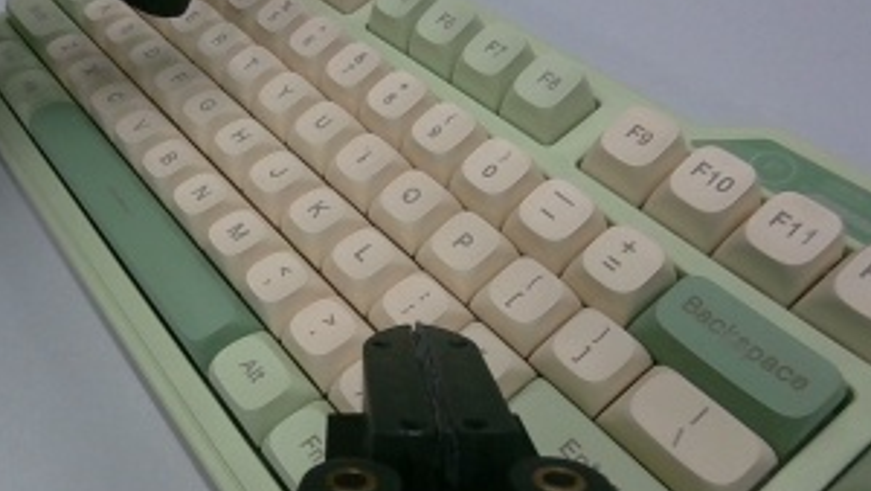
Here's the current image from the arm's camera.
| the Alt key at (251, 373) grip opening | 16 mm. |
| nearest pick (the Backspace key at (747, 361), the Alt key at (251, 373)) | The Backspace key. |
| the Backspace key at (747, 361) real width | 18 mm. |
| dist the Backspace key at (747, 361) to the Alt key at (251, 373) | 99 mm. |
